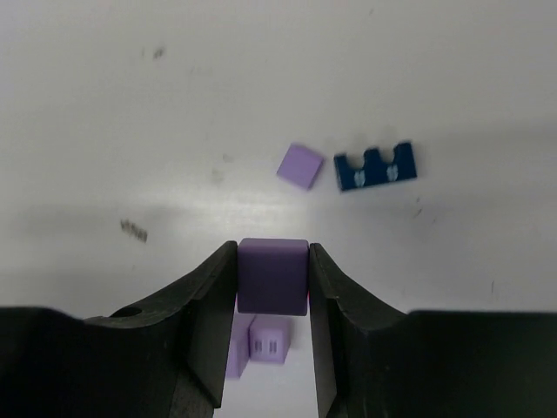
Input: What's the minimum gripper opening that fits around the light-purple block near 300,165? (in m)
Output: 0.032 meters
